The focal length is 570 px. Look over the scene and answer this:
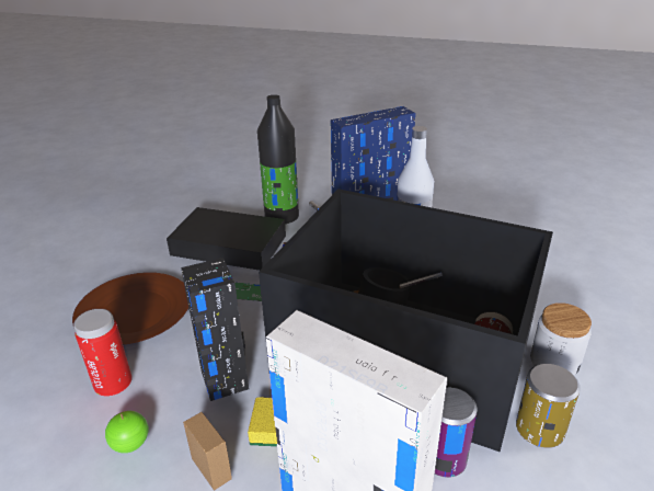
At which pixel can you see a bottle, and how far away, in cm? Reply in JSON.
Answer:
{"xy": [278, 162], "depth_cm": 133.2}

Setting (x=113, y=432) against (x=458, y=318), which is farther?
(x=458, y=318)

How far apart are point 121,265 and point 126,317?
0.643ft

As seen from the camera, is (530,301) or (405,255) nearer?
(530,301)

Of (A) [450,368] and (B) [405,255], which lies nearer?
(A) [450,368]

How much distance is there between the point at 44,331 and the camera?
3.624ft

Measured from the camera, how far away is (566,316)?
3.118 feet

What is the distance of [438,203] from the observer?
4.920ft

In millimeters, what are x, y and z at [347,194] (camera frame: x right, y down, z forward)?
(40, -98, 1088)

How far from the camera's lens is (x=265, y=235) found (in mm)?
1290

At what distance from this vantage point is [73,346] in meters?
1.067

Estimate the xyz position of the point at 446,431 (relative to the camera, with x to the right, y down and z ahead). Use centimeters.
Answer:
(16.1, 25.0, 76.4)

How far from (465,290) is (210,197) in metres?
0.773

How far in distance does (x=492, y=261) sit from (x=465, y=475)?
1.244ft

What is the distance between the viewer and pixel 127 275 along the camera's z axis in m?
1.222

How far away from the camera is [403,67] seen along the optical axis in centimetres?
254.9

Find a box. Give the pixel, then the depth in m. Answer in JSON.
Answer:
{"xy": [352, 420], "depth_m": 0.617}

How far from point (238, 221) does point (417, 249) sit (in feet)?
1.528

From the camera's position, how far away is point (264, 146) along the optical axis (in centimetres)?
131.7
